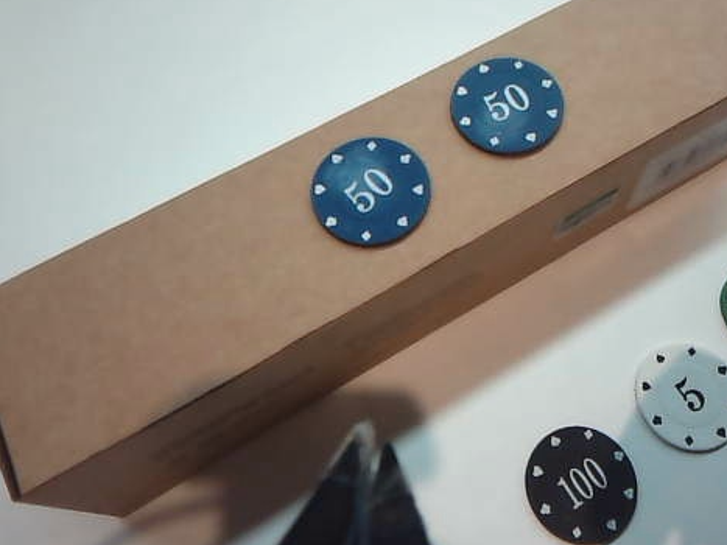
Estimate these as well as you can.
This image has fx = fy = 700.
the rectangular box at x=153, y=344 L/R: Left
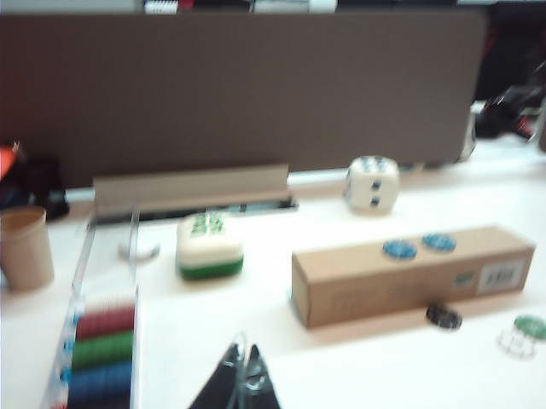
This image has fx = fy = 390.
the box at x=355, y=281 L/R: Right
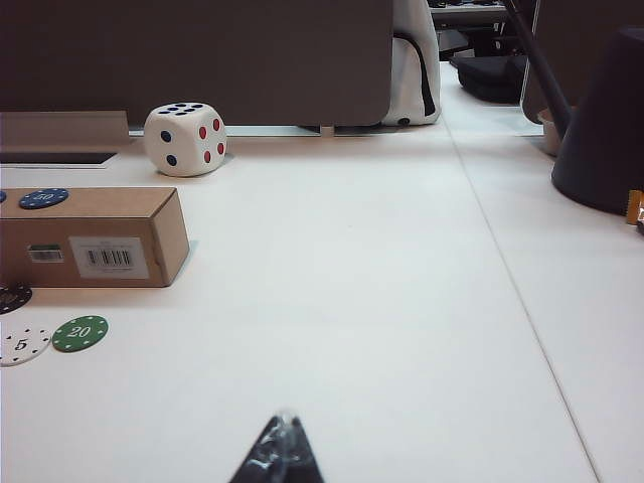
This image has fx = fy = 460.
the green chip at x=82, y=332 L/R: Left
